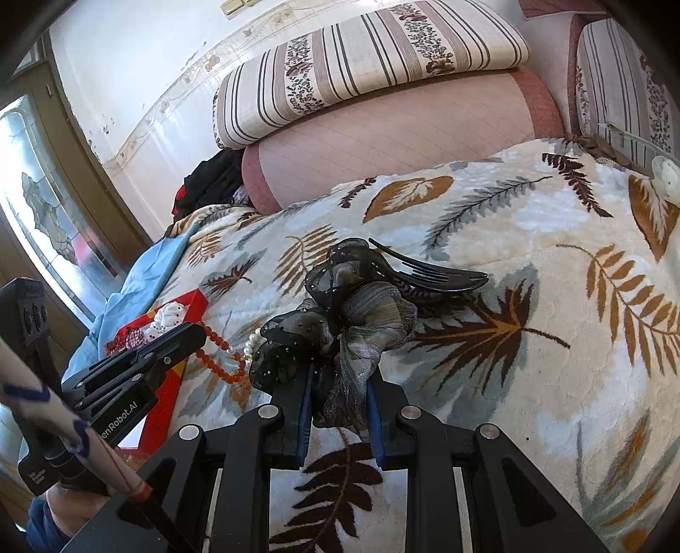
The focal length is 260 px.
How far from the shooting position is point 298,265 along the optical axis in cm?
34.6

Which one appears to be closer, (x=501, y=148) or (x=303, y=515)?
(x=303, y=515)

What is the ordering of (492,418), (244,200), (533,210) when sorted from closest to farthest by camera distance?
(492,418)
(533,210)
(244,200)

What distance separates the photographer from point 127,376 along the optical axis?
0.111m

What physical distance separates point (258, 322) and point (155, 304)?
36.7 centimetres

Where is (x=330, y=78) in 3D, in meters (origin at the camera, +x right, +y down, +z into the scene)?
(-0.010, -0.412, 0.372)

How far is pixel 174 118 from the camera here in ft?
2.345

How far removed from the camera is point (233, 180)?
2.259 feet

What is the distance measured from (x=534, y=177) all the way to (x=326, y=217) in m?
0.344

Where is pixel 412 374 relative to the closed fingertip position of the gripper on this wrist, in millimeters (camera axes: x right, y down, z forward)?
(54, 22, 48)

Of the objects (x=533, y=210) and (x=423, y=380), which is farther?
(x=533, y=210)

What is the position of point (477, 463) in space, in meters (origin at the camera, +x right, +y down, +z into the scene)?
(0.041, 0.049, 0.055)

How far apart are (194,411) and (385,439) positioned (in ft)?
0.804

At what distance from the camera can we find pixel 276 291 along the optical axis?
1.062 feet

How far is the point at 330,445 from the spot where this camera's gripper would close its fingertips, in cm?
7.7

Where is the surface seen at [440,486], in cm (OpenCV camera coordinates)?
(2.5, 4.6, 4.6)

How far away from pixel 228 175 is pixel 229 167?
1.12 inches

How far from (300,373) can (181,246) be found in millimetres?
669

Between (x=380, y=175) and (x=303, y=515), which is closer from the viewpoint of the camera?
(x=303, y=515)

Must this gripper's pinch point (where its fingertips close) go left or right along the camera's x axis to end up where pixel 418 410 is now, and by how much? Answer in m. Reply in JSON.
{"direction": "right", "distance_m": 0.026}

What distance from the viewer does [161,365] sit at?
0.436 feet

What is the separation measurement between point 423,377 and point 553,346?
10.3cm

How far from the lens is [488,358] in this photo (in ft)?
0.522

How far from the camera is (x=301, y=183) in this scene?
21.95 inches

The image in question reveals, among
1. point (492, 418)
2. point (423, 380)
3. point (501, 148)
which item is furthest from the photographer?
point (501, 148)

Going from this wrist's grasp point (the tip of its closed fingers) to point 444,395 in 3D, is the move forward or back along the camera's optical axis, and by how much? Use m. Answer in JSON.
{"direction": "forward", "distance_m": 0.027}

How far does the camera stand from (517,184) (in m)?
0.276
